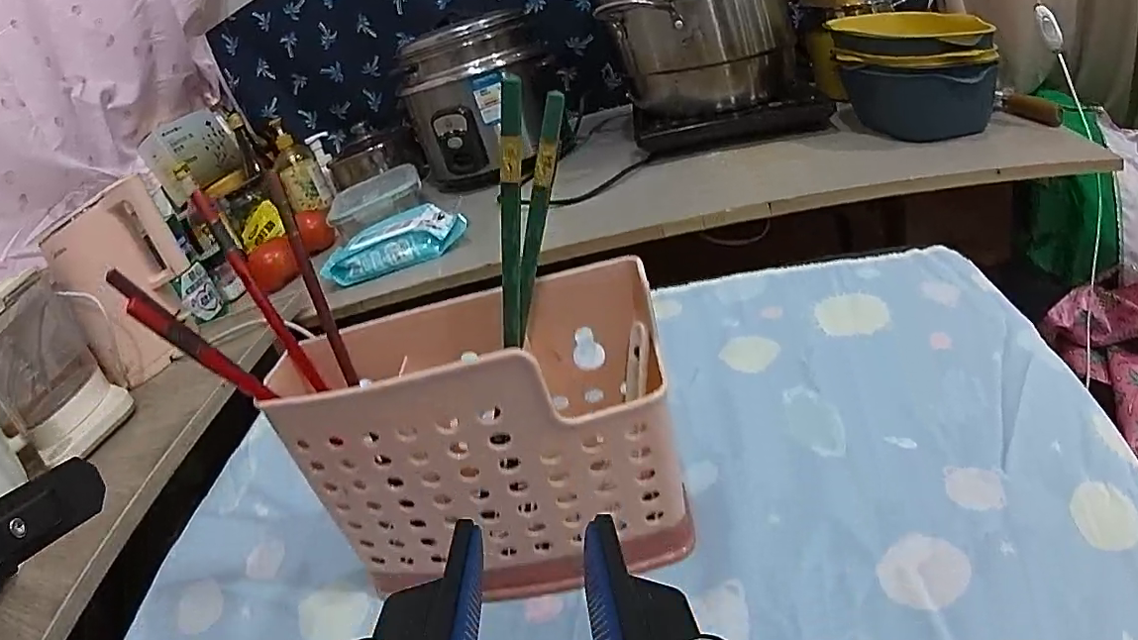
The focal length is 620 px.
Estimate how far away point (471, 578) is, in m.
0.101
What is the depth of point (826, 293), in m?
0.456
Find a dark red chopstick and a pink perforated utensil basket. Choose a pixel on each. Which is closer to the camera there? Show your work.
Dark red chopstick: pixel (138, 300), depth ~ 22.1 cm
Pink perforated utensil basket: pixel (523, 443), depth ~ 26.4 cm
Comparison: 22.1 < 26.4
Answer: dark red chopstick
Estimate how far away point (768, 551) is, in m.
0.288
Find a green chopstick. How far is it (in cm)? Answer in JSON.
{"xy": [545, 170], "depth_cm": 22.8}
